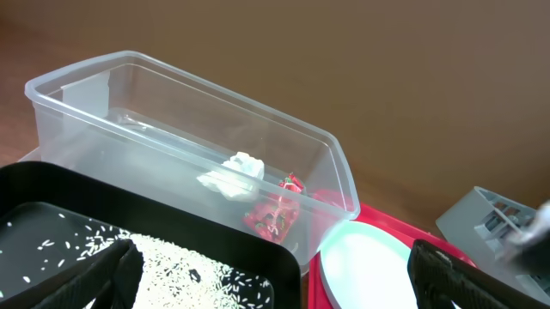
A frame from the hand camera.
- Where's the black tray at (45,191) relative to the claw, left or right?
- left
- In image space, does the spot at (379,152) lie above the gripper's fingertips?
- yes
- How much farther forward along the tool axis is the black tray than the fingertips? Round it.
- roughly 14 centimetres
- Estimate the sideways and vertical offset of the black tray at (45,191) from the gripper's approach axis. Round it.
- left by 21 centimetres; down by 7 centimetres
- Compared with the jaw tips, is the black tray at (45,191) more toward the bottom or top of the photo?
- top
